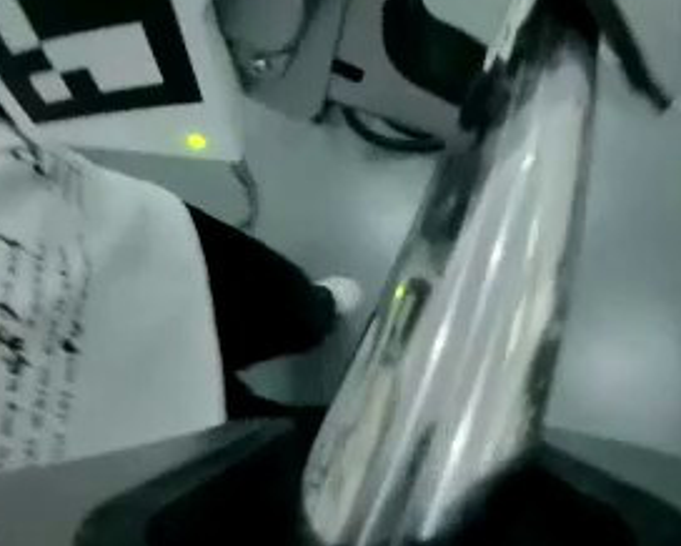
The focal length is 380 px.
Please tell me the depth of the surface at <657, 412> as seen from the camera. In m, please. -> 0.813m
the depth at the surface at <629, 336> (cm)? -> 88.8cm
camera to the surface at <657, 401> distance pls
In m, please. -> 0.820m
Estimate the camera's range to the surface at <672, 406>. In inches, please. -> 31.6in
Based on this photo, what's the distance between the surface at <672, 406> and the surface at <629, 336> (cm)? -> 24.0cm
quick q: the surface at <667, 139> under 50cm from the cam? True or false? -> false
